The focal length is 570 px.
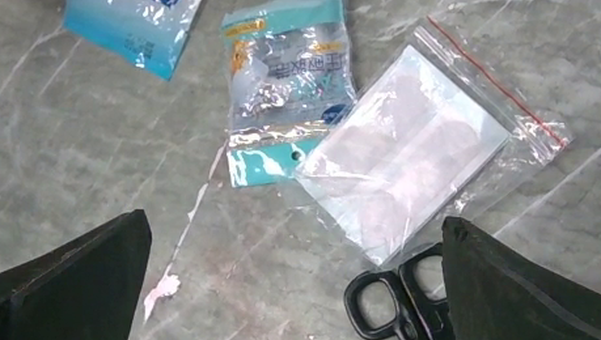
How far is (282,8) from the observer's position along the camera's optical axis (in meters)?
0.298

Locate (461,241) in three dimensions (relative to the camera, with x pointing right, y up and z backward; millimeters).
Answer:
(36, -16, -126)

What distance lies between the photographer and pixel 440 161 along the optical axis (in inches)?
10.53

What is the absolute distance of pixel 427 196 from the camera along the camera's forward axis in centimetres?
26.8

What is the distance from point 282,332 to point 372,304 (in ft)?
0.169

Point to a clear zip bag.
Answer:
(409, 154)

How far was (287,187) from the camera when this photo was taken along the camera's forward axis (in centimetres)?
30.5

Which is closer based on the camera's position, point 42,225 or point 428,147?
point 428,147

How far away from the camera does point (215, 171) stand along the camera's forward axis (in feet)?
1.053

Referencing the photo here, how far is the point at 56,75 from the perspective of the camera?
1.215ft

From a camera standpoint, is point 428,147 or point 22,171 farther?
point 22,171

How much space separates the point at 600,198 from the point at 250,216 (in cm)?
17.2

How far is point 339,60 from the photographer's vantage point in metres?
0.290

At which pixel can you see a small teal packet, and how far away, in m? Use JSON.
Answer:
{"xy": [287, 81], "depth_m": 0.296}

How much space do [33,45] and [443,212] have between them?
290 millimetres

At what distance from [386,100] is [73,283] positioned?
199 millimetres

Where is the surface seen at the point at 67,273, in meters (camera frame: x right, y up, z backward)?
(-0.042, -0.019, -0.104)

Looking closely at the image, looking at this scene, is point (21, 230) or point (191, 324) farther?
point (21, 230)

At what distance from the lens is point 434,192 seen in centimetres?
26.7
